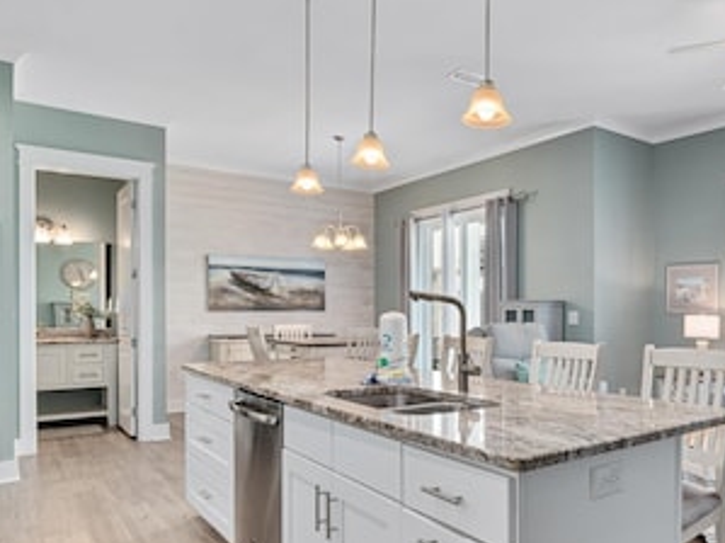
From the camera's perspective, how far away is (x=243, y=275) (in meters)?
8.45

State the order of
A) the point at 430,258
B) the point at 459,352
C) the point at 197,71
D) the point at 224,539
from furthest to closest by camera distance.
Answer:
the point at 430,258
the point at 197,71
the point at 224,539
the point at 459,352

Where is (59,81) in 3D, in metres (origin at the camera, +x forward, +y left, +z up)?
(5.71, 2.19, 1.43)

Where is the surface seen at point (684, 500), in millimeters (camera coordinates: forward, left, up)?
(1936, -1120, -801)

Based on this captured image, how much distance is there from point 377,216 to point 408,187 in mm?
902

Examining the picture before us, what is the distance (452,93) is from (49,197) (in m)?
5.00

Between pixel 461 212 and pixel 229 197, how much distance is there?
2898 millimetres

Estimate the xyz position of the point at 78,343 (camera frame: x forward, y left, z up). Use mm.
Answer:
(7289, 2729, -774)

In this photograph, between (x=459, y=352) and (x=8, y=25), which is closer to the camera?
(x=459, y=352)

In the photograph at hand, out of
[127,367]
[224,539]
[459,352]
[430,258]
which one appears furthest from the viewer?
[430,258]

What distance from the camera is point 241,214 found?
8.52 m

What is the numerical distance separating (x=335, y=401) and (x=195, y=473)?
66.5 inches

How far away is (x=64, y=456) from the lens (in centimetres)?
583

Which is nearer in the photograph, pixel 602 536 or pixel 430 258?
pixel 602 536

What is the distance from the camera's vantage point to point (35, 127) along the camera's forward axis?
20.8 feet

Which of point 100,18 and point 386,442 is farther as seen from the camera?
point 100,18

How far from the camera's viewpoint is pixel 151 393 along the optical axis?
635 centimetres

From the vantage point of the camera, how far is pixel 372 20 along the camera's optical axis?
399cm

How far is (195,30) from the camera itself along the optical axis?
450 cm

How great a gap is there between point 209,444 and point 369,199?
6.34 meters

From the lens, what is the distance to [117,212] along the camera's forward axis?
790 centimetres

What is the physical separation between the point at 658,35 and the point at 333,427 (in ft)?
10.9

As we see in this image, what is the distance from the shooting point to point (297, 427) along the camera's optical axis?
2417 mm
